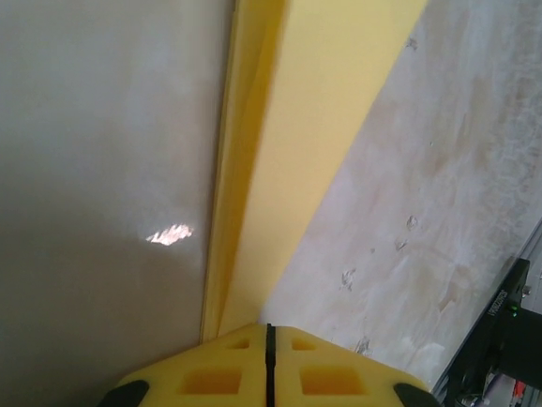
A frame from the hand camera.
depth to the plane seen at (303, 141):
74 millimetres
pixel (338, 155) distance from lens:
84 millimetres
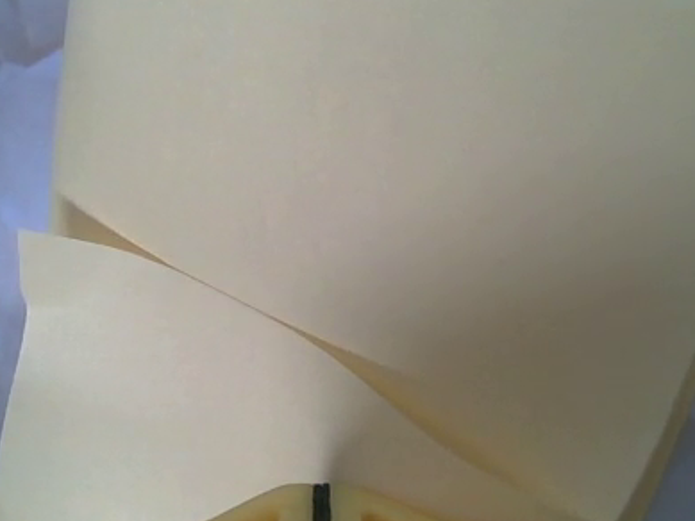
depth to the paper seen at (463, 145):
80 millimetres
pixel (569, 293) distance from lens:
76 millimetres
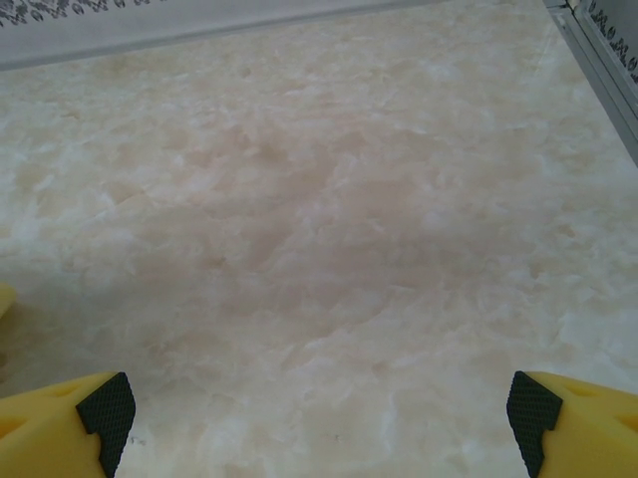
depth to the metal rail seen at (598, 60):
439 millimetres
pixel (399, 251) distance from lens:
340 millimetres
